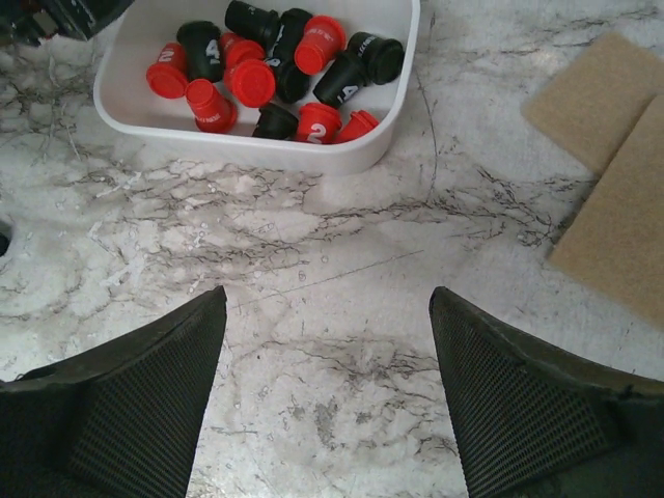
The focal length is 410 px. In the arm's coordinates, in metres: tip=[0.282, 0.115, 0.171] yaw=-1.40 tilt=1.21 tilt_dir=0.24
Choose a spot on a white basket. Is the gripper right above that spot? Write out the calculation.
White basket: at (128, 106)
Going straight down, the gripper lands at: (364, 344)
Gap right in the picture ≈ -0.191 m
Gap up in the picture ≈ 0.197 m
Picture right, in the arm's axes = (cos(yaw), sin(yaw)) = (cos(-1.40), sin(-1.40)) = (0.170, -0.985)
Picture up, in the arm's axes = (-sin(yaw), cos(yaw)) = (0.985, 0.170)
Move = gap right * picture right + gap up * picture up = -0.191 * (0.170, -0.985) + 0.197 * (0.985, 0.170) = (0.162, 0.222) m
Target = tip + move = (0.282, 0.115) + (0.162, 0.222) = (0.444, 0.337) m
Length of the move = sqrt(0.162^2 + 0.222^2) = 0.275 m
Lined up (within 0.02 m)? 0.275 >= 0.02, so no
